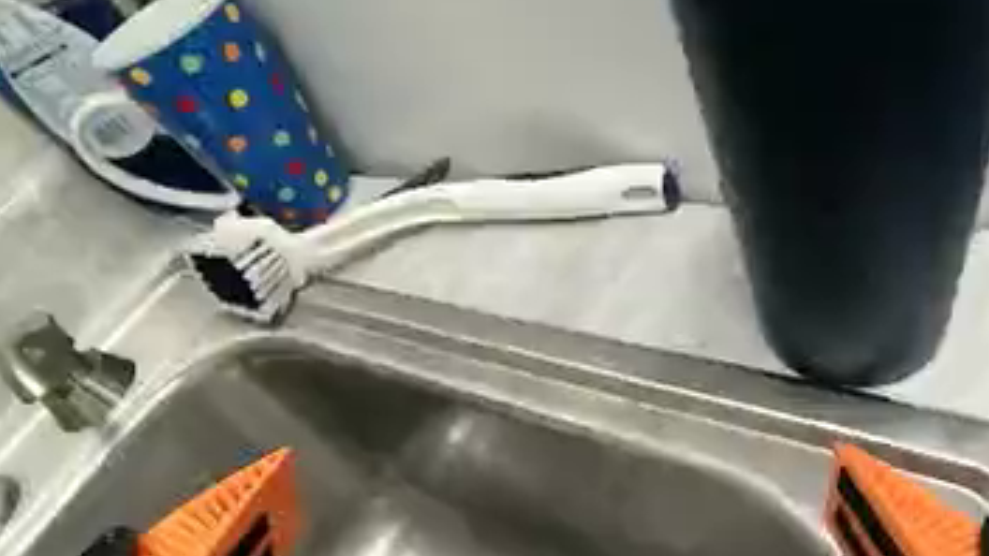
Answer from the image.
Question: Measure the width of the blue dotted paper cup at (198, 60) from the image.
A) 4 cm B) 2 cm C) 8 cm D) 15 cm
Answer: C

